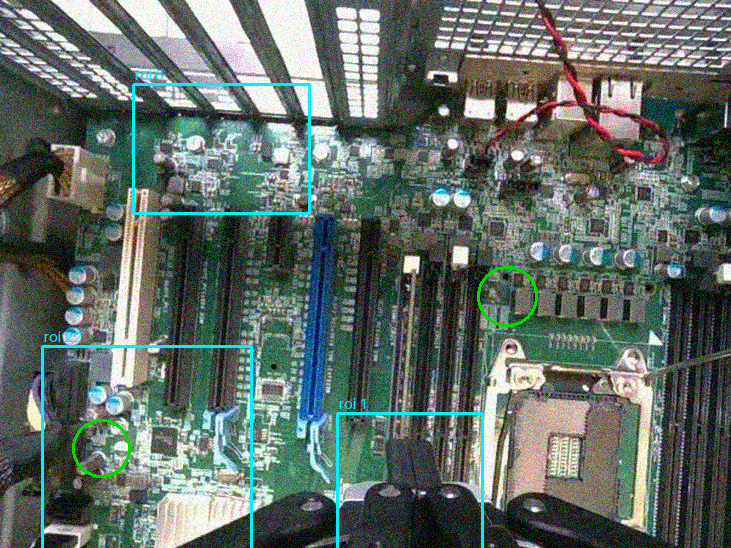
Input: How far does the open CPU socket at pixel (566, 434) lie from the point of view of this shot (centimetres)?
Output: 21.4
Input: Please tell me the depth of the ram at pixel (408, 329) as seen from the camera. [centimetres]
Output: 21.6
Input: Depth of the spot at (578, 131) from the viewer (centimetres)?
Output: 20.5
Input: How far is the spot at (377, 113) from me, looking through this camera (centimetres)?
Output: 20.2
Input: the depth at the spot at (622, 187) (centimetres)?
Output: 21.8
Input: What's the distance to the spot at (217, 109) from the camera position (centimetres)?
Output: 21.5
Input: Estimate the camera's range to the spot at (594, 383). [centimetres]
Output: 21.5
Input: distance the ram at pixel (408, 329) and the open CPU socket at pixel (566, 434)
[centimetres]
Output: 8.6
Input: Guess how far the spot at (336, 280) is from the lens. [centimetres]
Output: 21.9
